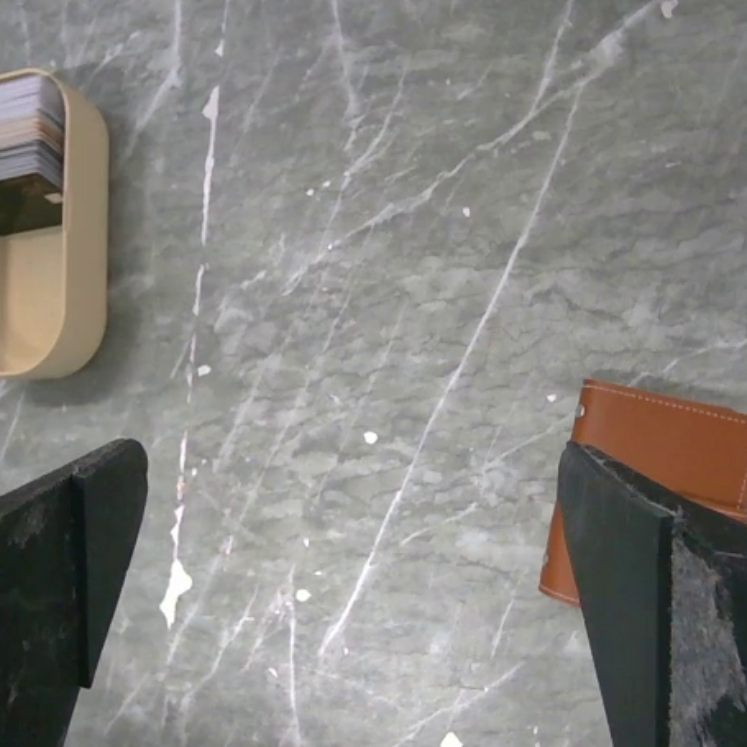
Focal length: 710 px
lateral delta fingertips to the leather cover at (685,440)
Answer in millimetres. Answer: 146 right
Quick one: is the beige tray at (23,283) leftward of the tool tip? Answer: yes
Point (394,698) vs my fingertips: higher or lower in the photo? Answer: lower
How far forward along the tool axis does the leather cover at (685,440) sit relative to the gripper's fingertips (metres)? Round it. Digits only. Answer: 0.10
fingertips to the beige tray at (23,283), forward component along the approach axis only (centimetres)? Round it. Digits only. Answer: 27
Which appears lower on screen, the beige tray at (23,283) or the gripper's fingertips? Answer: the gripper's fingertips
